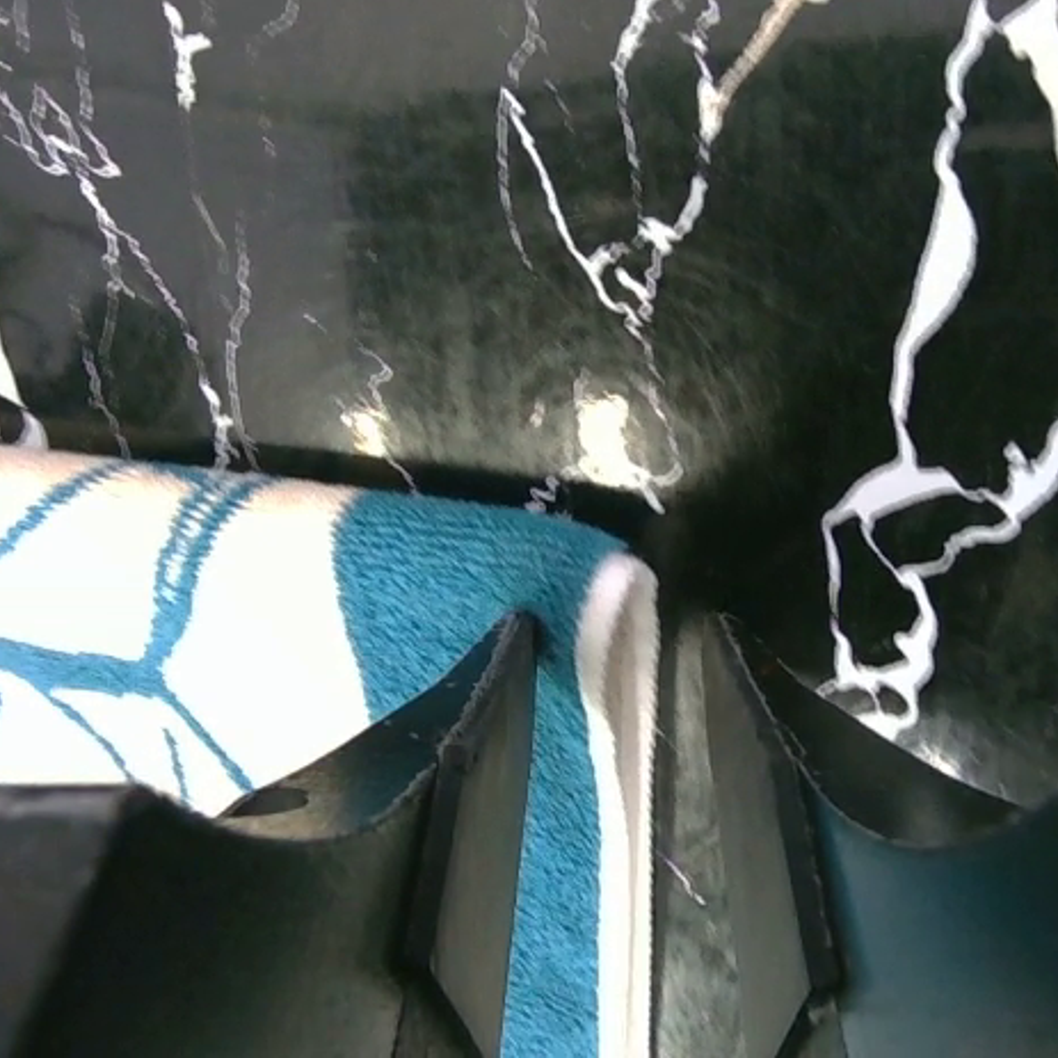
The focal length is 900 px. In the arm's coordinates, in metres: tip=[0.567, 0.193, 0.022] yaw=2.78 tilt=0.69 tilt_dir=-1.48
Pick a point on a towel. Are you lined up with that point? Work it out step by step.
Towel: at (186, 634)
Where the gripper would land if it went straight down: (617, 635)
Error right in the picture ≈ -0.088 m
Error up in the picture ≈ -0.009 m
Picture right, in the arm's axes = (cos(yaw), sin(yaw)) = (cos(2.78), sin(2.78)) = (-0.935, 0.354)
Picture up, in the arm's axes = (-sin(yaw), cos(yaw)) = (-0.354, -0.935)
Move = error right × picture right + error up × picture up = -0.088 × (-0.935, 0.354) + (-0.009) × (-0.354, -0.935) = (0.085, -0.023) m
New position = tip + move = (0.567, 0.193) + (0.085, -0.023) = (0.652, 0.170) m
Length of the move = √(0.085² + (-0.023)²) = 0.088 m
Lined up (within 0.02 m)? 0.088 ≥ 0.02, so no
